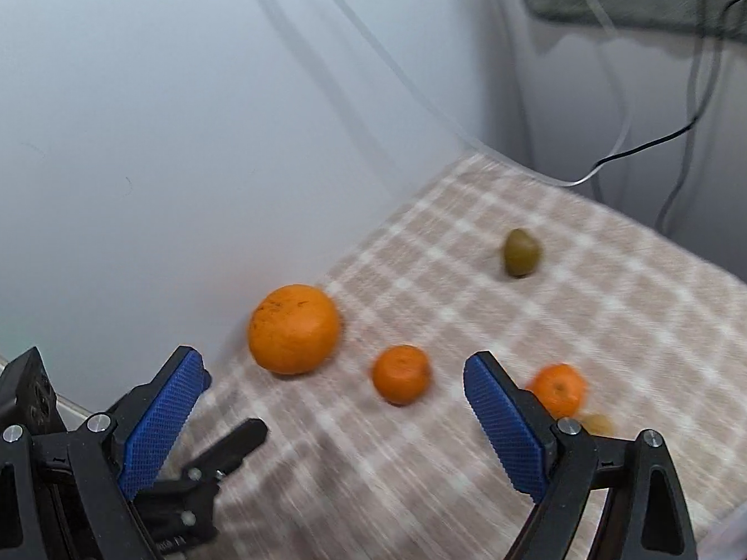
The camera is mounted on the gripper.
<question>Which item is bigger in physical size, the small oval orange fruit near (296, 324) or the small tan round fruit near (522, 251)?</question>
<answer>the small oval orange fruit</answer>
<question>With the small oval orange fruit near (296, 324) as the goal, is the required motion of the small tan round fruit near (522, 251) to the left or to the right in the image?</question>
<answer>left</answer>
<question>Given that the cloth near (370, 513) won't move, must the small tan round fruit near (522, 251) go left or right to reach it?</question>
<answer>left</answer>
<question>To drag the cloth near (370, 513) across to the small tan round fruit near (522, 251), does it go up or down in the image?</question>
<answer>up</answer>
